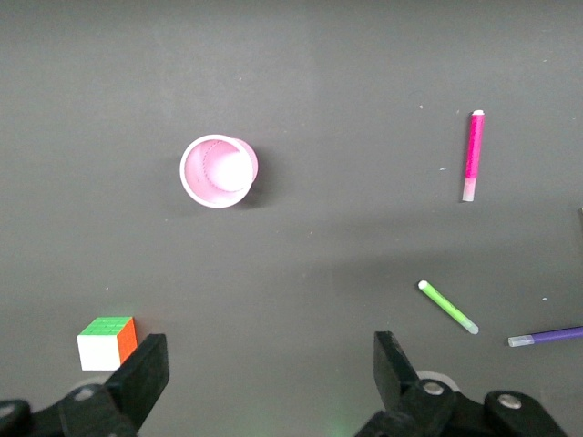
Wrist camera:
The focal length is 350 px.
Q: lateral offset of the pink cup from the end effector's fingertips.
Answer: 10.1 centimeters to the left
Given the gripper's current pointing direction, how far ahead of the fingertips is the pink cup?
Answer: roughly 37.5 centimeters
